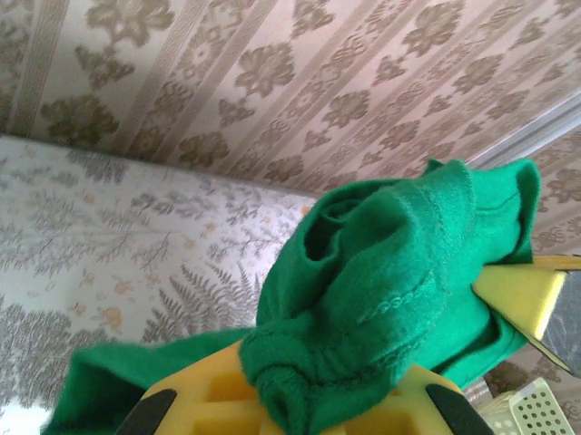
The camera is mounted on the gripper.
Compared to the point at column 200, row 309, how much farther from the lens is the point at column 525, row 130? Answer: 31.9 centimeters
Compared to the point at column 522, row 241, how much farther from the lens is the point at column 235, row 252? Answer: 25.1 centimeters
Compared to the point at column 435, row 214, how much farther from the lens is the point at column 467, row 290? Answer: 10.8 centimeters
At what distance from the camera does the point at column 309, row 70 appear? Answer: 39.0 centimeters
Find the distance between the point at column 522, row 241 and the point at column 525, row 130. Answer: 62.6 centimeters
